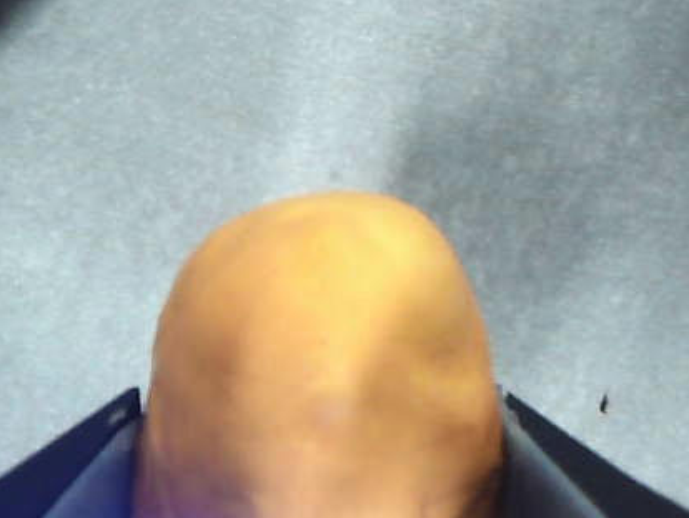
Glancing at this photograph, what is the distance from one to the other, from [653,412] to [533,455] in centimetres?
15.3

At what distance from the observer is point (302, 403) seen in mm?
91

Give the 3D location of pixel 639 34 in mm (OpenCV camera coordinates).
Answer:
(91, -69, 236)

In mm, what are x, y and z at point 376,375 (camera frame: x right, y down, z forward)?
(4, 15, 95)

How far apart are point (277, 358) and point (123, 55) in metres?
0.181

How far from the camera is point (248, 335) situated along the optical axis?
3.80 inches

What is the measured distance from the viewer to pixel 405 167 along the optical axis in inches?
9.50

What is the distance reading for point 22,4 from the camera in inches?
9.64

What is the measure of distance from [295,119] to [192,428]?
0.160 metres

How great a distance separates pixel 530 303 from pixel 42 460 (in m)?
0.174

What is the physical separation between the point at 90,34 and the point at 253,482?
0.647ft

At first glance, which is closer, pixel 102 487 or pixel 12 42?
pixel 102 487

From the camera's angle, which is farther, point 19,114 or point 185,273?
point 19,114

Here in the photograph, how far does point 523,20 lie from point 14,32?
16.5 centimetres

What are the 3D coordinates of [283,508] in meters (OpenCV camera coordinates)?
(-0.007, 0.030, 0.089)

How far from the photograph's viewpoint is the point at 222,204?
244 mm

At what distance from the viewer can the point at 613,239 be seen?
0.784 ft

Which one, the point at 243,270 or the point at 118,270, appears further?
the point at 118,270

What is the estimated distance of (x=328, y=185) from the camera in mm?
243

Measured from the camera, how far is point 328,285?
0.326 ft

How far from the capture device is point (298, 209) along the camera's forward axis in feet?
0.369
